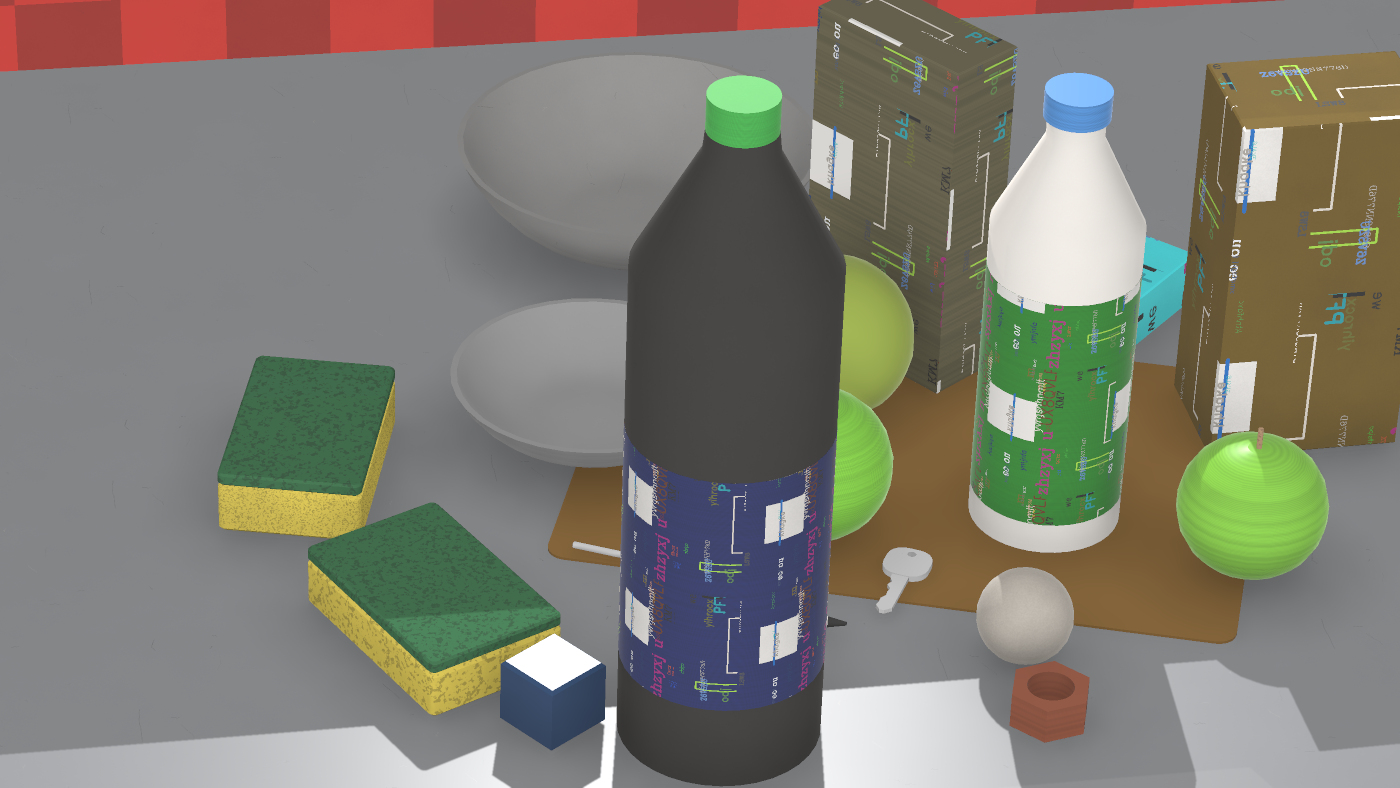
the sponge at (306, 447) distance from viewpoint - 2.15 m.
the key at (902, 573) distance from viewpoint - 2.13 m.
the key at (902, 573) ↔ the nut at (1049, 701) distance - 0.13 m.
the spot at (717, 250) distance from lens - 1.87 m.
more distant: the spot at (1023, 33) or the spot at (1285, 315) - The spot at (1023, 33).
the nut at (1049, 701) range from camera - 2.03 m.
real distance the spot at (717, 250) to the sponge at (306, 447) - 0.34 m.
